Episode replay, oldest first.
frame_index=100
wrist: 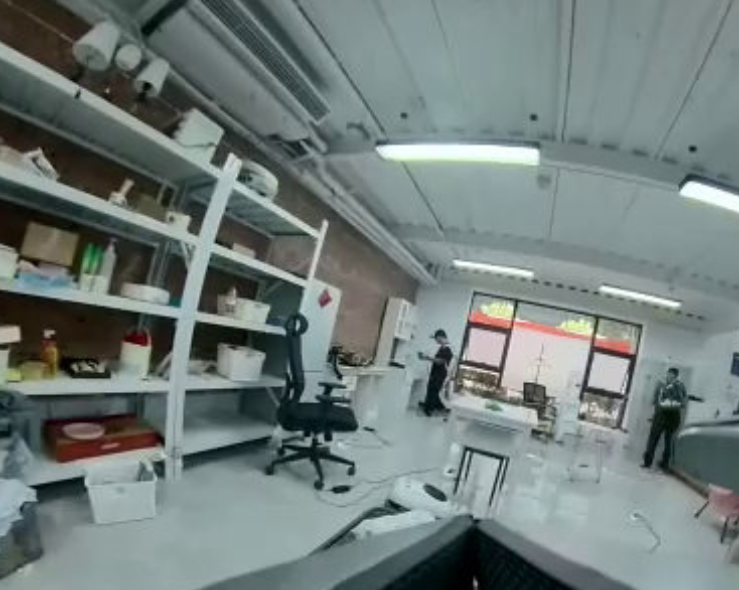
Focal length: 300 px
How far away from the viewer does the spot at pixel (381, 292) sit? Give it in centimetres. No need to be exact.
517 cm
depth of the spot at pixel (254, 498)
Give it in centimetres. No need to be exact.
167 cm
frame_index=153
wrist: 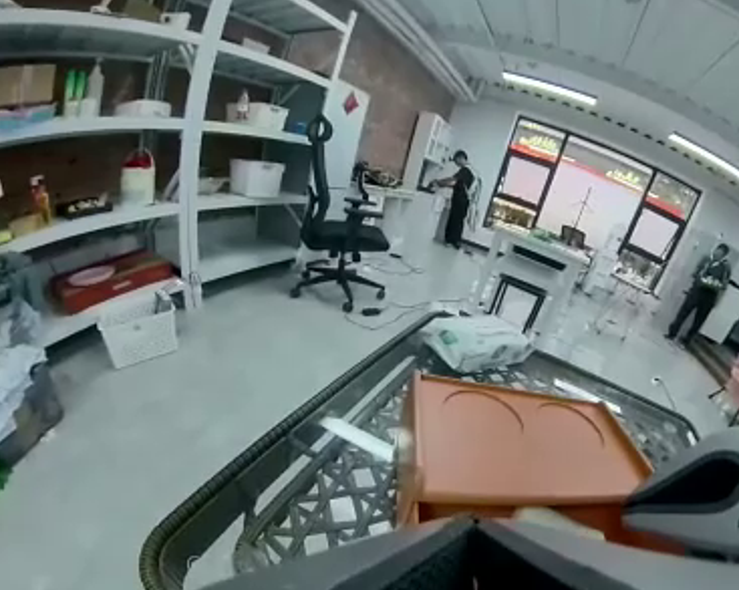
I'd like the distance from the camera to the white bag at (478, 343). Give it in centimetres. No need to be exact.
43 cm
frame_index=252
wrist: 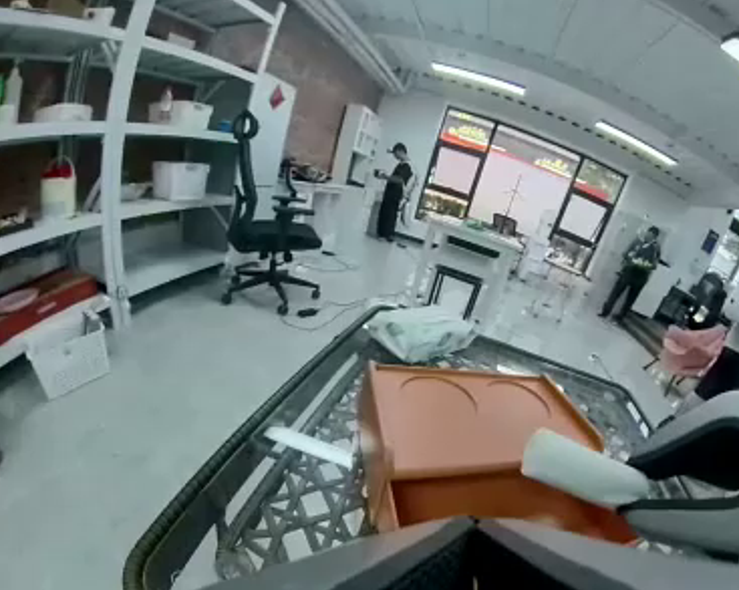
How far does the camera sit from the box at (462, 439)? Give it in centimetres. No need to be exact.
24 cm
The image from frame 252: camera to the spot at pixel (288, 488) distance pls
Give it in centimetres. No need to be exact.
26 cm
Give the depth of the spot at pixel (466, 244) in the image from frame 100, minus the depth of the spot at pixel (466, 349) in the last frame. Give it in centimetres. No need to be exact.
357 cm
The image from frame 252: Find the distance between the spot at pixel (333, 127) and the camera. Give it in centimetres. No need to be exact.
441 cm
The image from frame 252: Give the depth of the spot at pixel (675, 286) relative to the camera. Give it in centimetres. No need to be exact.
370 cm
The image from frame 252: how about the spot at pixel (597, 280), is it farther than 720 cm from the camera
no
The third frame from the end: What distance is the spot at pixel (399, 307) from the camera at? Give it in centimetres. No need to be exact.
521 cm
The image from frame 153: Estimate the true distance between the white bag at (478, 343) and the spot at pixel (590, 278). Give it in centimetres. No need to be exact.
508 cm
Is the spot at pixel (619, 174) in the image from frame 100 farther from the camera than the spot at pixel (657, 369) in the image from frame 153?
no
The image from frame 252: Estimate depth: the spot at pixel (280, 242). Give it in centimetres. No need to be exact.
204 cm
